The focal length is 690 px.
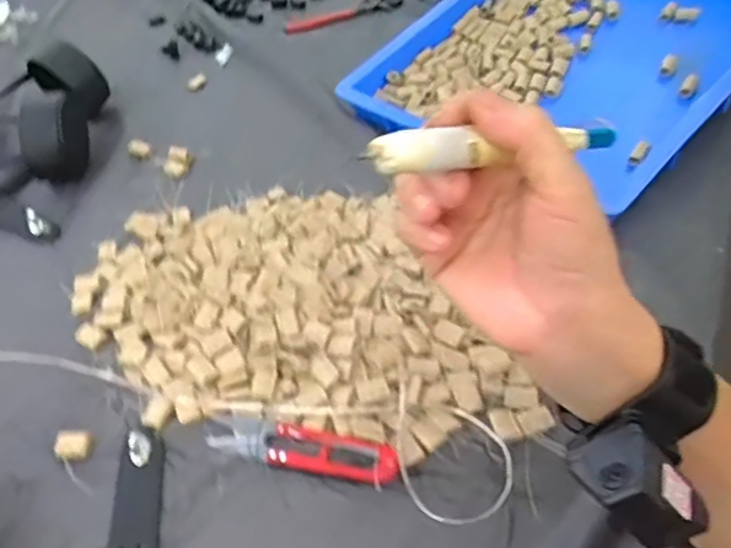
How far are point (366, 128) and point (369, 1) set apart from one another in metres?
0.274

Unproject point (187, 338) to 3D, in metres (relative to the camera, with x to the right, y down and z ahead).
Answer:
(-0.120, 0.043, 0.455)

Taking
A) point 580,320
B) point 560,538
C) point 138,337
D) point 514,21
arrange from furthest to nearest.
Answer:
point 514,21, point 138,337, point 560,538, point 580,320

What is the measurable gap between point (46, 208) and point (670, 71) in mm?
556

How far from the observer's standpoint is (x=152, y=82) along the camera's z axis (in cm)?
71.9

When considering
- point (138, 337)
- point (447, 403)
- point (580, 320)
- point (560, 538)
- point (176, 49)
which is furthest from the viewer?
point (176, 49)

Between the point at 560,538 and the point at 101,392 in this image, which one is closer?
the point at 560,538

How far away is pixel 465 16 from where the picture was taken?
67.9 centimetres

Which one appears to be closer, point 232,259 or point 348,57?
point 232,259

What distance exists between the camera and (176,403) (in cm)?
43.0

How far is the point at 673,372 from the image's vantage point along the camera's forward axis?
12.12 inches

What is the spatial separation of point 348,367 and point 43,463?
0.197 m

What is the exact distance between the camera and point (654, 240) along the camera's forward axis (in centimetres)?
53.2

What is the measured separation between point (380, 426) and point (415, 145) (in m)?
0.208

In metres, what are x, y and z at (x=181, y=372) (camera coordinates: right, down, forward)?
(-0.120, 0.064, 0.440)

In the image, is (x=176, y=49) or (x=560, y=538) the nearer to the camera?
(x=560, y=538)

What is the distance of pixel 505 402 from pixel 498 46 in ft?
1.273

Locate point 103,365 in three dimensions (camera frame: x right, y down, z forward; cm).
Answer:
(-17.8, 6.2, 45.7)

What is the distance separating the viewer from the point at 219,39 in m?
0.756

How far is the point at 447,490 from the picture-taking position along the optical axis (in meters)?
0.392

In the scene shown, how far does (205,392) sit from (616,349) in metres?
0.251

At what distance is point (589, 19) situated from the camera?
683 millimetres

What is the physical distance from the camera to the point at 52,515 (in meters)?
0.385
